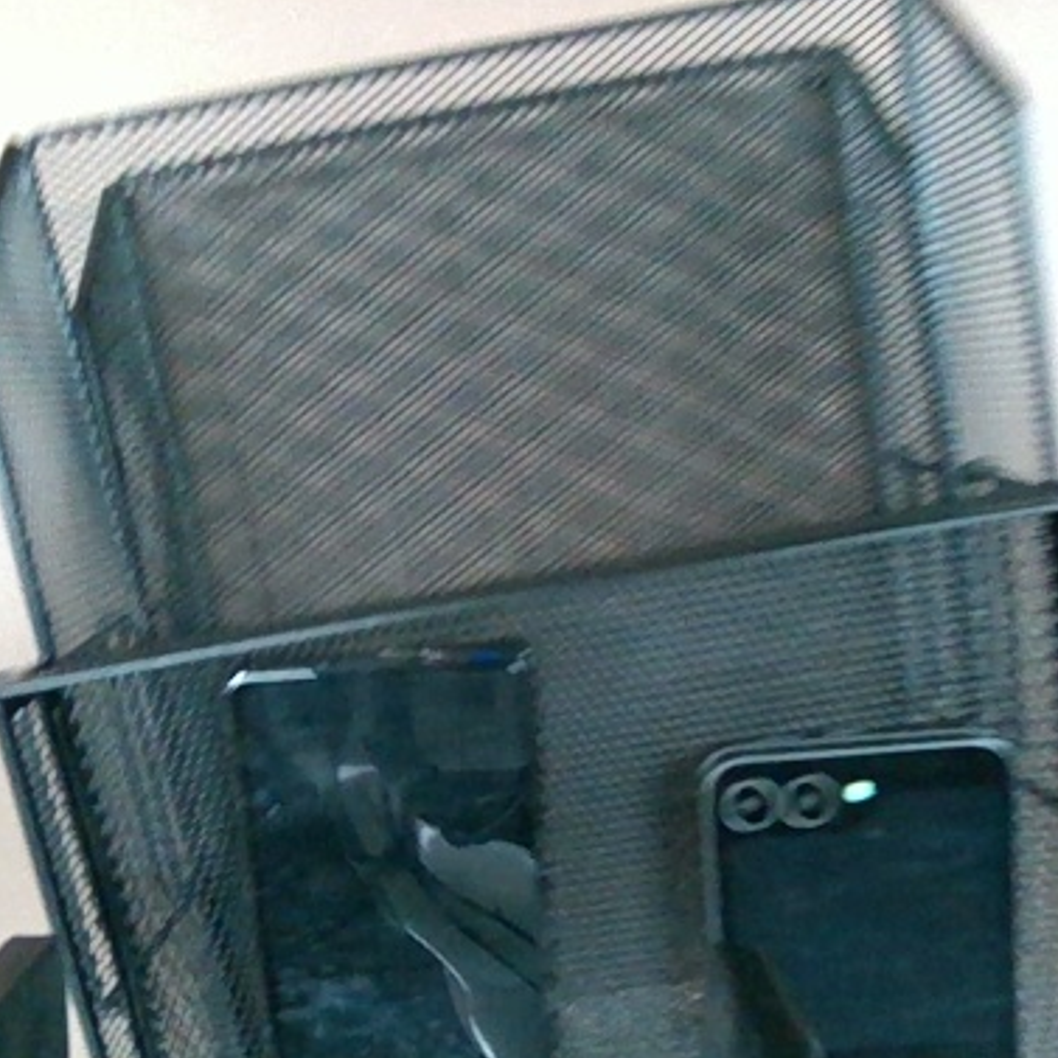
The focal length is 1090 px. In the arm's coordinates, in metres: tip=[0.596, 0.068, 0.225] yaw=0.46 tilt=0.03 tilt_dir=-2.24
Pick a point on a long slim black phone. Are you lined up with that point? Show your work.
Long slim black phone: at (394, 854)
Where the gripper would land: (431, 769)
Offset right in the picture ≈ -0.009 m
Offset up in the picture ≈ -0.022 m
Picture right, in the arm's axes = (cos(yaw), sin(yaw)) = (cos(0.46), sin(0.46)) = (0.896, 0.444)
Picture up, in the arm's axes = (-sin(yaw), cos(yaw)) = (-0.444, 0.896)
Move = offset right × picture right + offset up × picture up = -0.009 × (0.896, 0.444) + (-0.022) × (-0.444, 0.896) = (0.002, -0.024) m
New position = tip + move = (0.596, 0.068) + (0.002, -0.024) = (0.598, 0.044) m
Distance to move = √(0.002² + (-0.024)²) = 0.024 m
Lined up (within 0.02 m)? 0.024 ≥ 0.02, so no
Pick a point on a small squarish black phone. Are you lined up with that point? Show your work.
Small squarish black phone: at (860, 891)
Where the gripper would land: (431, 769)
Offset right in the picture ≈ 0.100 m
Offset up in the picture ≈ -0.026 m
Picture right, in the arm's axes = (cos(yaw), sin(yaw)) = (cos(0.46), sin(0.46)) = (0.896, 0.444)
Picture up, in the arm's axes = (-sin(yaw), cos(yaw)) = (-0.444, 0.896)
Move = offset right × picture right + offset up × picture up = 0.100 × (0.896, 0.444) + (-0.026) × (-0.444, 0.896) = (0.101, 0.021) m
New position = tip + move = (0.596, 0.068) + (0.101, 0.021) = (0.697, 0.089) m
Distance to move = √(0.101² + 0.021²) = 0.103 m
Lined up (within 0.02 m)? 0.103 ≥ 0.02, so no
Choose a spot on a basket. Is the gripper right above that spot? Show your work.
Basket: at (543, 601)
Where the gripper would land: (431, 769)
Offset right in the picture ≈ 0.027 m
Offset up in the picture ≈ 0.043 m
Picture right, in the arm's axes = (cos(yaw), sin(yaw)) = (cos(0.46), sin(0.46)) = (0.896, 0.444)
Picture up, in the arm's axes = (-sin(yaw), cos(yaw)) = (-0.444, 0.896)
Move = offset right × picture right + offset up × picture up = 0.027 × (0.896, 0.444) + 0.043 × (-0.444, 0.896) = (0.005, 0.051) m
New position = tip + move = (0.596, 0.068) + (0.005, 0.051) = (0.601, 0.119) m
Distance to move = √(0.005² + 0.051²) = 0.051 m
Lined up (within 0.02 m)? 0.051 ≥ 0.02, so no
